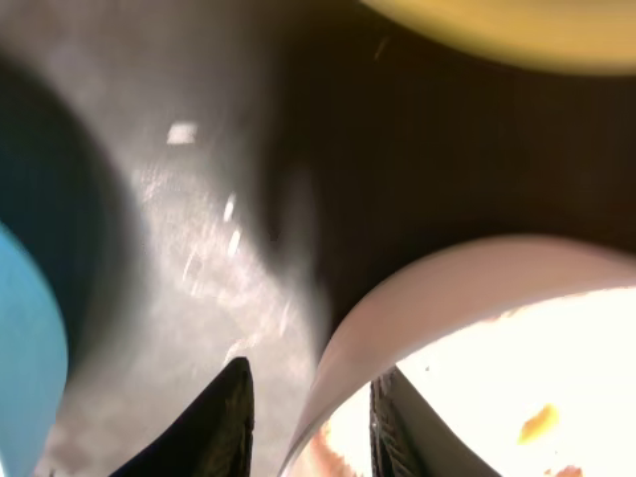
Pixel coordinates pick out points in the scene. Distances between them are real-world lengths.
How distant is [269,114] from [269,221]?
27mm

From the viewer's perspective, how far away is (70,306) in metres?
0.120

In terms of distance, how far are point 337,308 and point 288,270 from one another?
18 mm

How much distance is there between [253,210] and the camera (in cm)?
10.9

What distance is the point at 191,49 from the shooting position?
3.71 inches

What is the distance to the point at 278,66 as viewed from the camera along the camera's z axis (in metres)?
0.096

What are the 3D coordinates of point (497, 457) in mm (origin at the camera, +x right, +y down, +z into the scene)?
(57, 69, 137)

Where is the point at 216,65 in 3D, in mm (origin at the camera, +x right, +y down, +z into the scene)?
(-23, -39, 96)

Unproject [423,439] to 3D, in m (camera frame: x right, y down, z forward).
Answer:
(0.015, 0.030, 0.064)

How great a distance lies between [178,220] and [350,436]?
8.2cm

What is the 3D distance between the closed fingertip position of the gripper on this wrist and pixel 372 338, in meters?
0.021

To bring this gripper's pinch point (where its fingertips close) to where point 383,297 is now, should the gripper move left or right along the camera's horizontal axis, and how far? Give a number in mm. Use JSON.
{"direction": "right", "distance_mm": 20}

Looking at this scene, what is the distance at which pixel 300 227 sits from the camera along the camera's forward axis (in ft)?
0.364

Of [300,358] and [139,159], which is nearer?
[139,159]

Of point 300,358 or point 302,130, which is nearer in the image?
point 302,130

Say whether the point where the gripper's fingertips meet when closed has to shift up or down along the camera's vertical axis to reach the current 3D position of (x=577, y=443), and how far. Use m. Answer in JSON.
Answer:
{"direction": "down", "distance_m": 0.030}

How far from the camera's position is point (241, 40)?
94 mm

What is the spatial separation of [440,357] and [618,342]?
0.050m

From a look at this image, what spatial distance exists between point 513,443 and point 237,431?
0.097 metres

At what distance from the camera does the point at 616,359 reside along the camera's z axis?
124 mm

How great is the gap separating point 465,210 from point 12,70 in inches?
4.43

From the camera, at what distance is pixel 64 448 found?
0.142 meters

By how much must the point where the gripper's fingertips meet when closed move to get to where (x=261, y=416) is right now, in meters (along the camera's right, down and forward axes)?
(-0.015, 0.022, 0.040)

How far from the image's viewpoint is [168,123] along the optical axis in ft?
0.330

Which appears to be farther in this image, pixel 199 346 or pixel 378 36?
pixel 199 346
